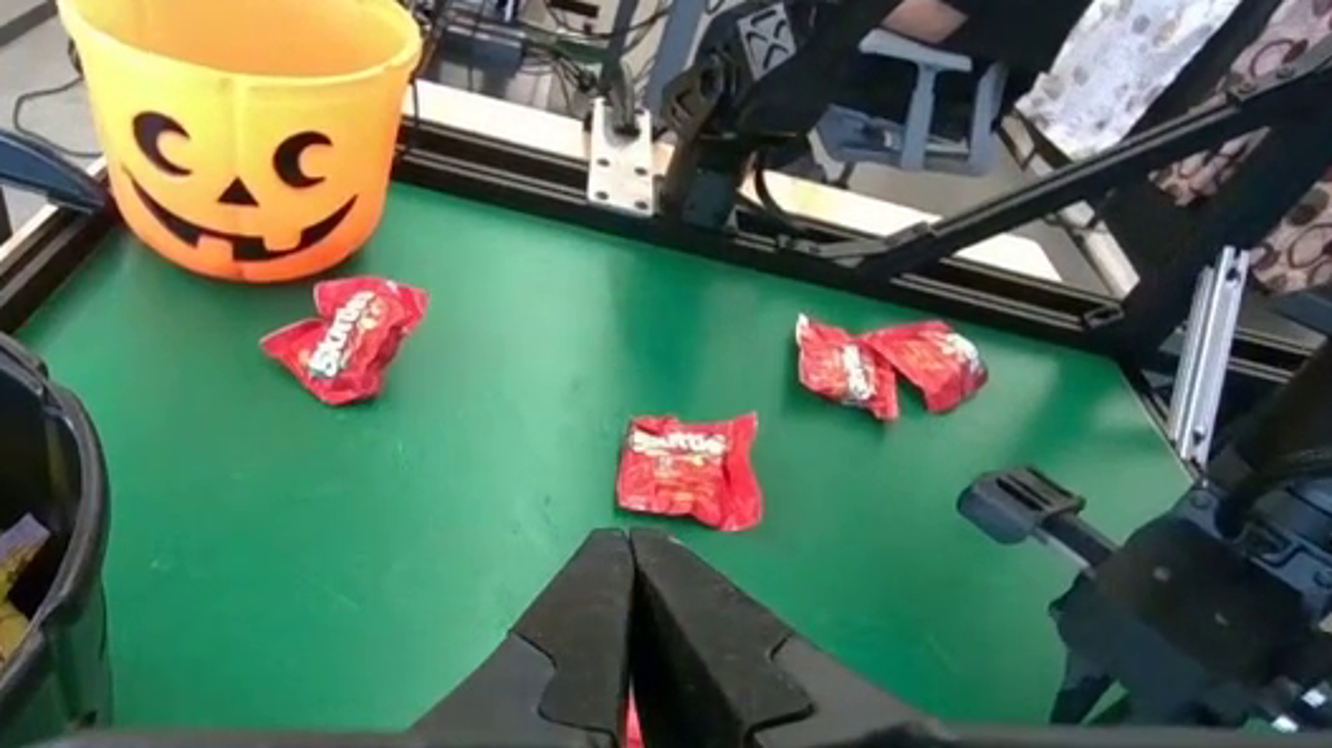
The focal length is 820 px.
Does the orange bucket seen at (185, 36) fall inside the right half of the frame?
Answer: No.
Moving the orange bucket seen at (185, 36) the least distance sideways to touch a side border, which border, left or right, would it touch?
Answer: Left.
